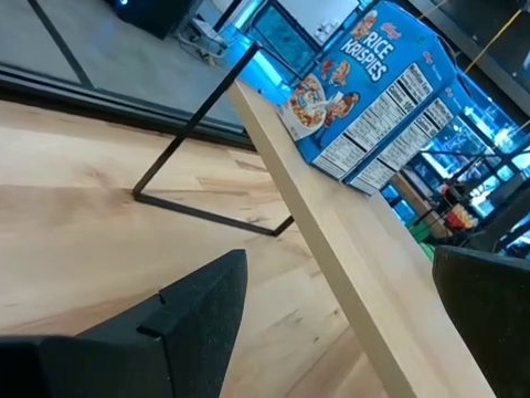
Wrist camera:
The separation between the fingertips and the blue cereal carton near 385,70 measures 0.178 m.
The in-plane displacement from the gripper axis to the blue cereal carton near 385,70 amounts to 0.043 m to the right and 0.057 m up.
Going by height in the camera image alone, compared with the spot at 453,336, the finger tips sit higher.
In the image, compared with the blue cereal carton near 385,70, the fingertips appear lower.
